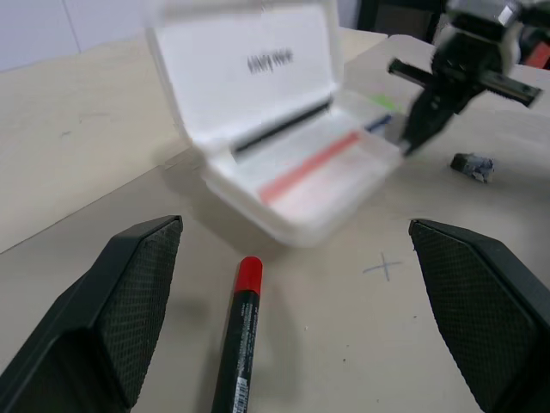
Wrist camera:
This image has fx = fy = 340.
farther target (the point at (473,27), the point at (469,333)): the point at (473,27)
shallower of the point at (297,342) and the point at (463,307): the point at (463,307)
the point at (314,115) or the point at (277,227) farther away: the point at (314,115)
true distance the point at (469,333) to the point at (473,27): 25.4 centimeters
sensor-to-point at (219,298) distance: 21.4 centimeters
est. distance the point at (314,115) to the point at (219,298): 16.5 centimeters
